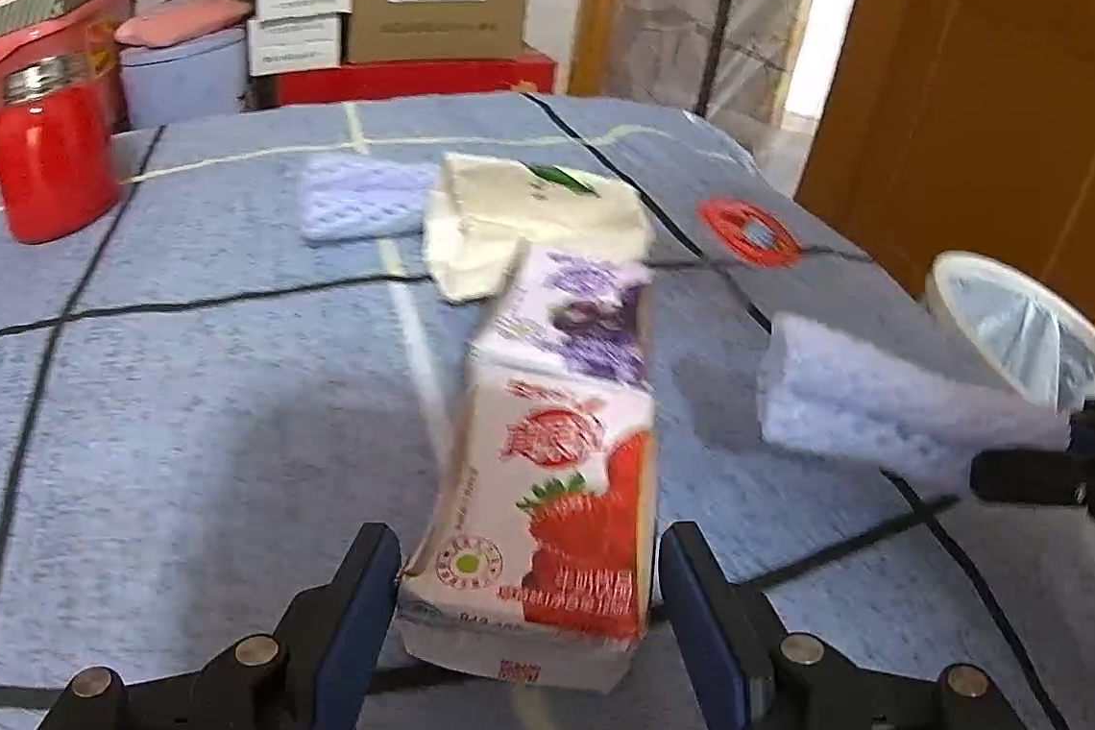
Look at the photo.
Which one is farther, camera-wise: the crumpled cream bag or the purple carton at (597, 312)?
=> the crumpled cream bag
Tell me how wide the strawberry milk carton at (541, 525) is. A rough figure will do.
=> 5 centimetres
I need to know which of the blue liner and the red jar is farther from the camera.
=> the blue liner
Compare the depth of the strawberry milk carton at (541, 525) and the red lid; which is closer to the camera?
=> the strawberry milk carton
